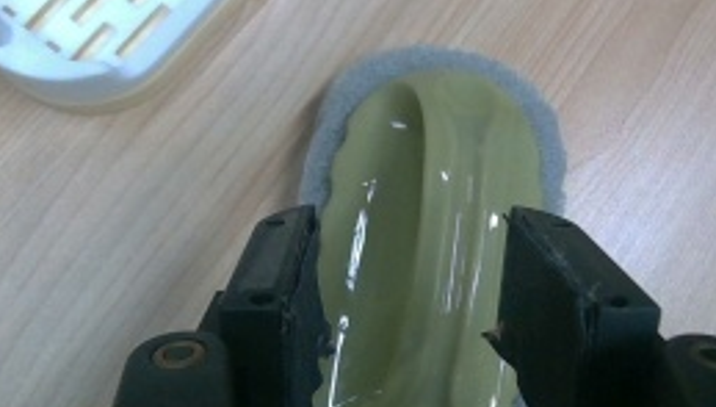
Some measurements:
[INFO] scrubber (x, y): (429, 214)
